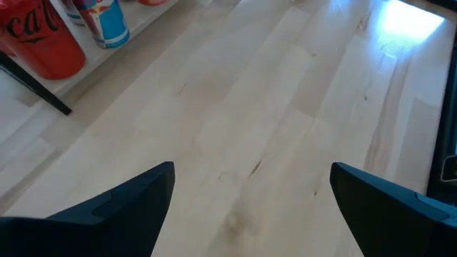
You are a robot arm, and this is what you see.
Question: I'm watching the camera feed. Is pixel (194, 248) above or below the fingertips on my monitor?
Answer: Pixel (194, 248) appears below the fingertips in the image.

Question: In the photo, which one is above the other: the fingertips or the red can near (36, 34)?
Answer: The red can near (36, 34) appears above the fingertips in the photo.

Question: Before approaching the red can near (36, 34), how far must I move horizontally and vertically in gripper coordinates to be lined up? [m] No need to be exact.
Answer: You'd move 0.22 metres to the left and 0.07 metres up.

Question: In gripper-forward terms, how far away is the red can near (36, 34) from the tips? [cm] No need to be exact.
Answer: Roughly 17 centimetres.

